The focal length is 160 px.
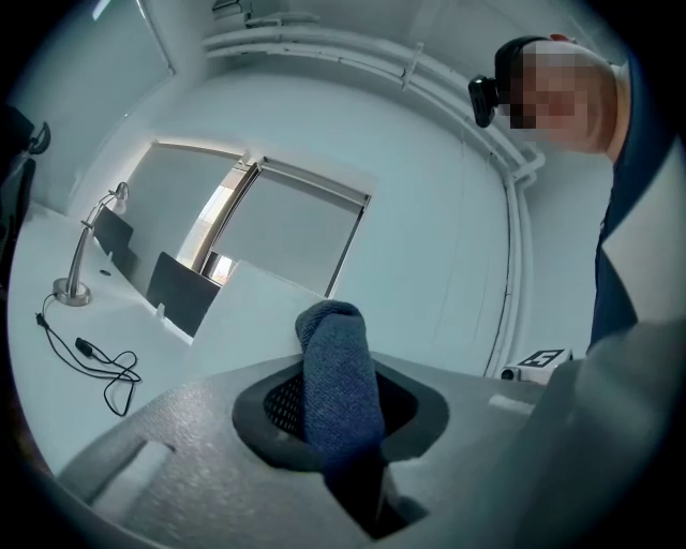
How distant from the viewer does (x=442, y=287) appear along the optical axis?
0.75 meters

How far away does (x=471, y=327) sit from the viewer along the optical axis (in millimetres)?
752

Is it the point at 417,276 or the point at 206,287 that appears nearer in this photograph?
the point at 206,287

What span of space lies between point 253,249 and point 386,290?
2.353 ft

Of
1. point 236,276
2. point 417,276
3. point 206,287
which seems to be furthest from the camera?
point 417,276

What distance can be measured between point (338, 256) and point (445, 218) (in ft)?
2.16

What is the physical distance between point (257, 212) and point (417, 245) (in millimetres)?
894

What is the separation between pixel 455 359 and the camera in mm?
711

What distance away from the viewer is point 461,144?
996 millimetres

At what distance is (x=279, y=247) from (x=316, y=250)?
0.666ft

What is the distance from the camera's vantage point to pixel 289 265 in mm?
817

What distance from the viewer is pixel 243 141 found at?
30.30 inches

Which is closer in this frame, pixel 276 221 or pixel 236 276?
pixel 236 276

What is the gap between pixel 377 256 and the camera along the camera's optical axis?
71.6 centimetres

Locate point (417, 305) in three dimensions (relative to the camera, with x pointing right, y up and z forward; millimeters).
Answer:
(357, -153, 716)

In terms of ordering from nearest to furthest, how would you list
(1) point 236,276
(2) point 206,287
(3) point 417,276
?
(1) point 236,276, (2) point 206,287, (3) point 417,276

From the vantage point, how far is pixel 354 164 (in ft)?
2.53

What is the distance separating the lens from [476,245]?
2.732 feet

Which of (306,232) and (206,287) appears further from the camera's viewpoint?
(306,232)

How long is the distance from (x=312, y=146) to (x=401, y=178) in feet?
1.74

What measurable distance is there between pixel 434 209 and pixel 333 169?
611 millimetres

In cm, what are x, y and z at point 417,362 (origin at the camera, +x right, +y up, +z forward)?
(36.2, -43.3, 67.6)

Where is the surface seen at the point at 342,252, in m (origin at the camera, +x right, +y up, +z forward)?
(0.003, 0.108, 0.856)
